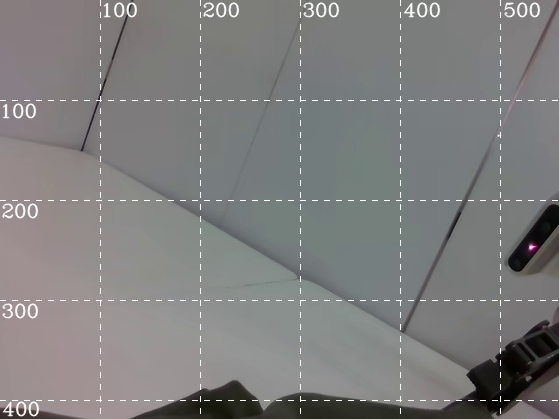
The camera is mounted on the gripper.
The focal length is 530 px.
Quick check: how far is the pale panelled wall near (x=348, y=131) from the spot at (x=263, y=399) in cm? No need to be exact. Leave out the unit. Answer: 55
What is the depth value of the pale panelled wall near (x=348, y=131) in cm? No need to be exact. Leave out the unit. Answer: 90
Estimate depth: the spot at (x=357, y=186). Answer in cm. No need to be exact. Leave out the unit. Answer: 89
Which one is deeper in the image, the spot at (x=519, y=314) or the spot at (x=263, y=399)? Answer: spot at (x=519, y=314)
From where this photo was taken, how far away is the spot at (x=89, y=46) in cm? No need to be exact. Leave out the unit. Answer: 109
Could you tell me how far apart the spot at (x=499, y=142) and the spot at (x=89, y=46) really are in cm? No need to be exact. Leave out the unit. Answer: 80
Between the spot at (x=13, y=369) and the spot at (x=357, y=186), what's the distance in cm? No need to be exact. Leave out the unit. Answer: 63
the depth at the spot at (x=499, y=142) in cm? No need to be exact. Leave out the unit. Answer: 79
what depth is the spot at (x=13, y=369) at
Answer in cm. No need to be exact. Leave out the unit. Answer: 37
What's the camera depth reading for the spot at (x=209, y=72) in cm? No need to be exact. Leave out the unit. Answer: 104
